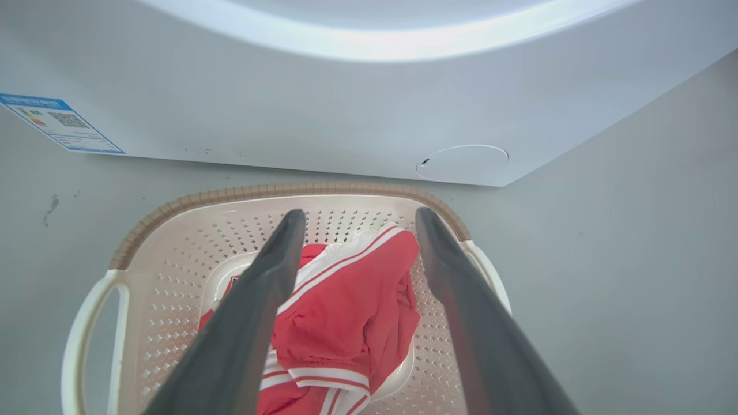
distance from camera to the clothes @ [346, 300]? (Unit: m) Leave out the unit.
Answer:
0.264
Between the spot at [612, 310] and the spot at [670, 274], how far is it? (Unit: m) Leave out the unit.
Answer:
0.172
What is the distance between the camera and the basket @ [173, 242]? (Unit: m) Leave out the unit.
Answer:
0.248
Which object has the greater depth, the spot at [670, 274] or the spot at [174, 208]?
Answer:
spot at [670, 274]
